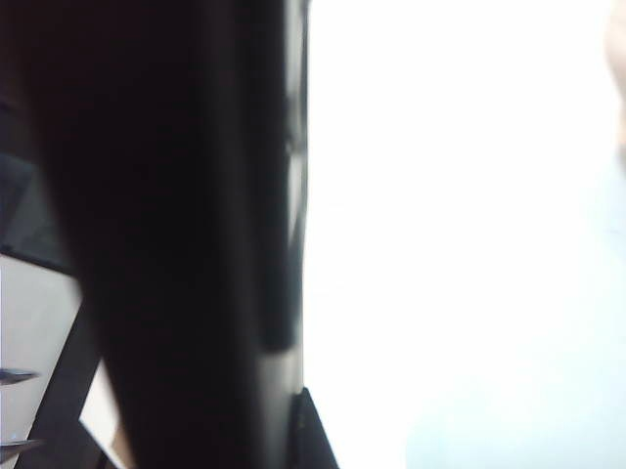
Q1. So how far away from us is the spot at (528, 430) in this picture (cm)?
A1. About 15.2 cm

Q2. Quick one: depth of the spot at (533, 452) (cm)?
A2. About 14.8 cm

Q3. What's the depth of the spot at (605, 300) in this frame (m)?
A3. About 0.145 m

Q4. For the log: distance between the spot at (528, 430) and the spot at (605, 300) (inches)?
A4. About 2.0 in

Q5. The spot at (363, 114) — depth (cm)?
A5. About 33.3 cm

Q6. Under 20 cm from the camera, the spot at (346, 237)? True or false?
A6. False

